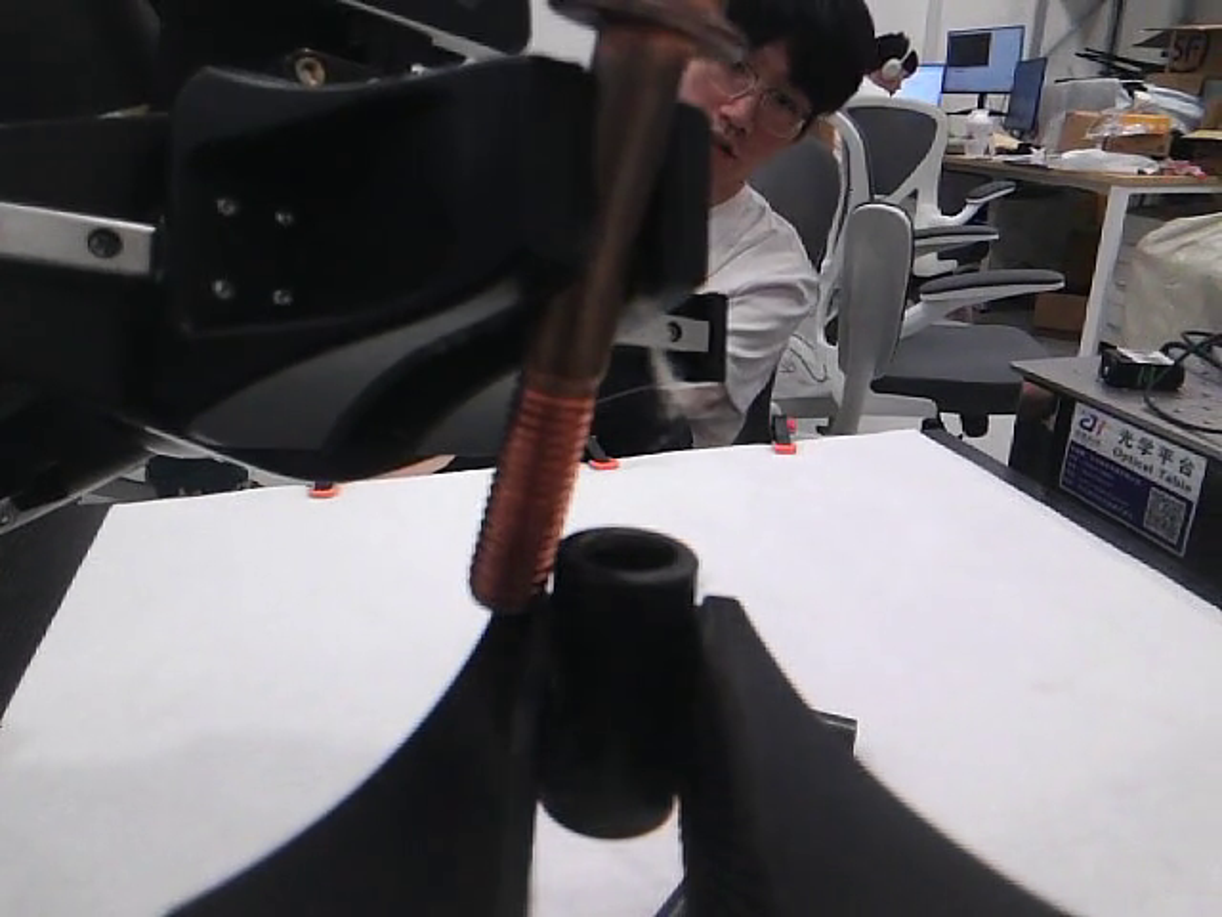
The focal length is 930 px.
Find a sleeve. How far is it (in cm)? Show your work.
Location: (615, 669)
Edges: (606, 839), (634, 527)
Apparent size = sqrt((634 - 606)^2 + (839 - 527)^2) = 313 px
Real size: about 3.5 cm
Depth = focal length * real size / apparent size = 930 * 3.5 / 313 = 10.4 cm
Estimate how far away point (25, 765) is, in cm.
37.7
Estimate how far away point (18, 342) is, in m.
0.114
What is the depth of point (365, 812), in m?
0.070
